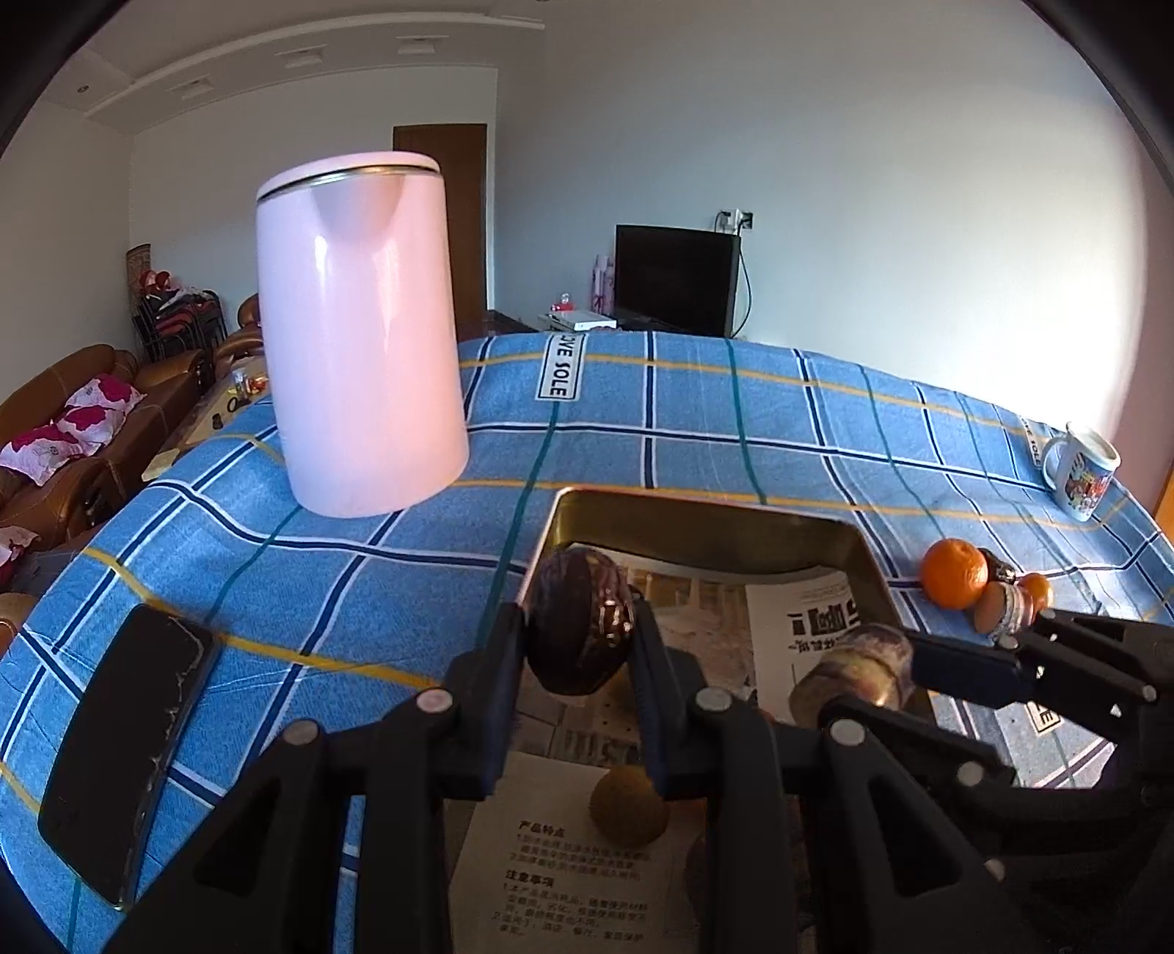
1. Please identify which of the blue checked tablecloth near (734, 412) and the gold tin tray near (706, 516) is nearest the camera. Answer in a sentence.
In this photo, of the blue checked tablecloth near (734, 412) and the gold tin tray near (706, 516), the one closer to the camera is the gold tin tray.
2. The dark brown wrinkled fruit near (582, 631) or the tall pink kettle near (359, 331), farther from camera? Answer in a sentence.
Comparing the dark brown wrinkled fruit near (582, 631) with the tall pink kettle near (359, 331), the object at greater depth is the tall pink kettle.
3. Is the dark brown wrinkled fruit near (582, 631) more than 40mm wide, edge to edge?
No.
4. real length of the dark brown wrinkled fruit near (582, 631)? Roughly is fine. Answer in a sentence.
At its longest, the dark brown wrinkled fruit near (582, 631) measures roughly 37mm.
